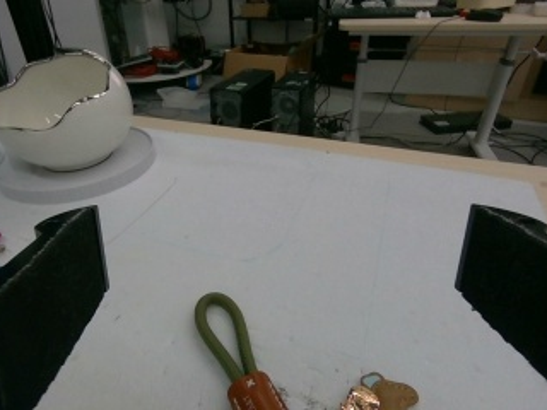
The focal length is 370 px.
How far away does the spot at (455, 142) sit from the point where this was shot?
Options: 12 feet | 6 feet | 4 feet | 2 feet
6 feet
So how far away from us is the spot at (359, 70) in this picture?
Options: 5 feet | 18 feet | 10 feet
5 feet
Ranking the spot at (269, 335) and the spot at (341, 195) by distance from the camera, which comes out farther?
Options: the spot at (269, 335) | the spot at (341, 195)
the spot at (341, 195)
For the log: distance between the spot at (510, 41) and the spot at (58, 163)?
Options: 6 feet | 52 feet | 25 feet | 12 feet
6 feet
